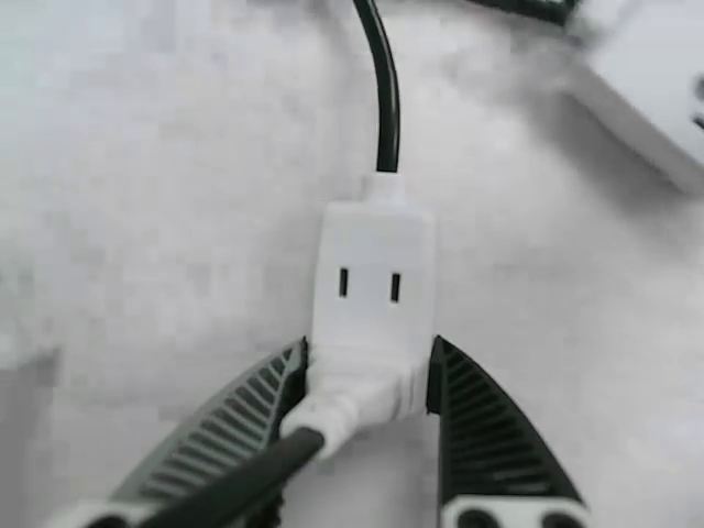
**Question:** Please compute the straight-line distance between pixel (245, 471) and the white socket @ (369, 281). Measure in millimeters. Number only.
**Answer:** 56

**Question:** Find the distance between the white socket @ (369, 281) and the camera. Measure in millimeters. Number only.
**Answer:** 123

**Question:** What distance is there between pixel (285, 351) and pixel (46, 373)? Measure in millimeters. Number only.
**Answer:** 74

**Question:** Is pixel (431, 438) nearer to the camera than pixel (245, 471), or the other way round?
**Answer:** pixel (245, 471)

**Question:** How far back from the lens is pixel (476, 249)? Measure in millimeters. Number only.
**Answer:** 131

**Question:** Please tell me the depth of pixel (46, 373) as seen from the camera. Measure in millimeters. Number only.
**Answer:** 144

